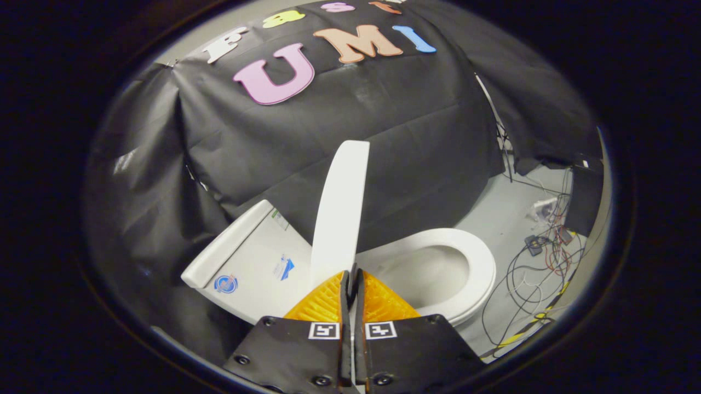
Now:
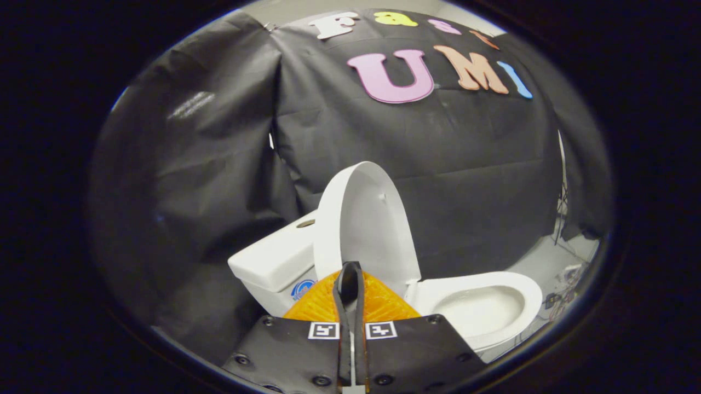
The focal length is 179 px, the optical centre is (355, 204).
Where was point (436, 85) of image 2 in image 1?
[316, 71]
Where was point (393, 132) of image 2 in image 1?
[285, 128]
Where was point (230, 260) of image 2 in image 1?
[182, 276]
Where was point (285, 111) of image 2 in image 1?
[192, 143]
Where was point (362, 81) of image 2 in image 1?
[248, 92]
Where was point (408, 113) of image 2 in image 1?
[296, 106]
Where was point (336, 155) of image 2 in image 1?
[245, 167]
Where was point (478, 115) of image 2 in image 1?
[368, 83]
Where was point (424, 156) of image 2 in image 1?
[321, 141]
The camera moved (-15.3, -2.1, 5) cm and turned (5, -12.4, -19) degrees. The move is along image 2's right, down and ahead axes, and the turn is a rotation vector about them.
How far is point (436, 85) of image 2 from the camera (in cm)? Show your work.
Match in image 1: (316, 71)
Lens distortion: too large to triangulate
Depth by eye: about 47.9 cm
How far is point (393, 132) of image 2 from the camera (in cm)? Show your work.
Match in image 1: (285, 128)
Lens distortion: too large to triangulate
Depth by eye: about 57.5 cm
